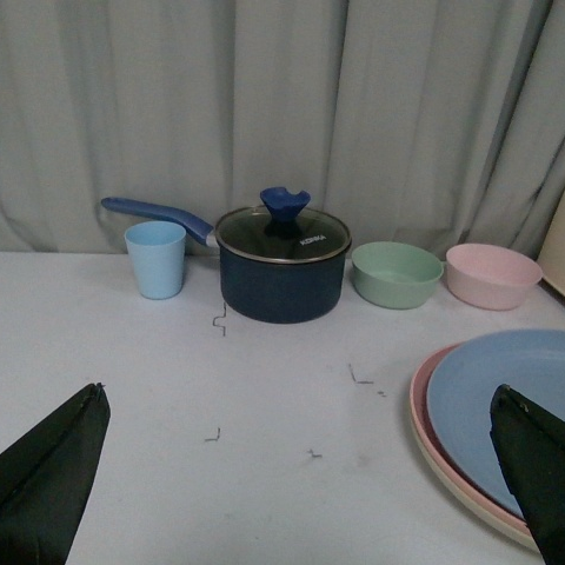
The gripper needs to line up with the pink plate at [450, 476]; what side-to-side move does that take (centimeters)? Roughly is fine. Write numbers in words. fifteen centimetres to the right
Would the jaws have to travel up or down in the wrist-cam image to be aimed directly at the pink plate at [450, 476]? down
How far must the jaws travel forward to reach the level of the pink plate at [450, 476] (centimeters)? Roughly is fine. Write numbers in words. sixteen centimetres
